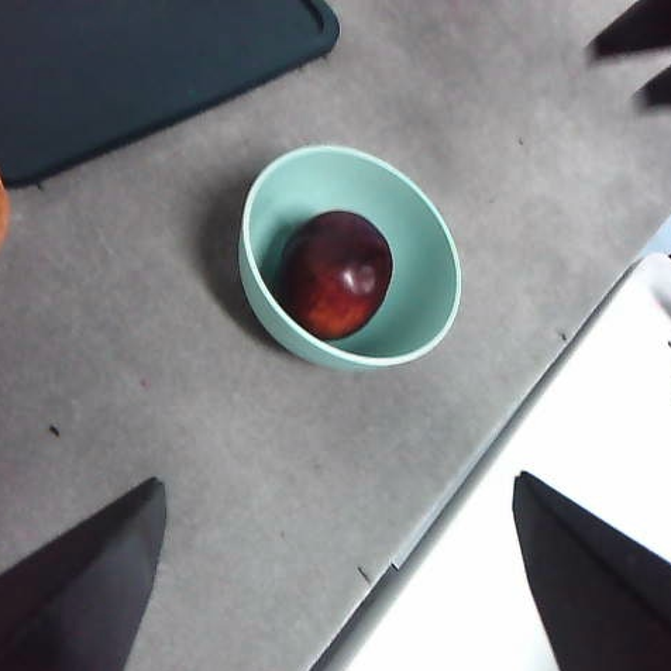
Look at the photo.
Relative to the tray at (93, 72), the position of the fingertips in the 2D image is lower.
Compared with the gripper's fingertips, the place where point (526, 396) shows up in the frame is higher.
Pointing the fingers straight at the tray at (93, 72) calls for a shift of 0.136 metres to the left and 0.084 metres up.
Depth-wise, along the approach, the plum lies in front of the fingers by 0.197 metres.
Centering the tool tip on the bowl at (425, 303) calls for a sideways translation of 0.044 metres to the right.
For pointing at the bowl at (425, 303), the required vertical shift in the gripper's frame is down.
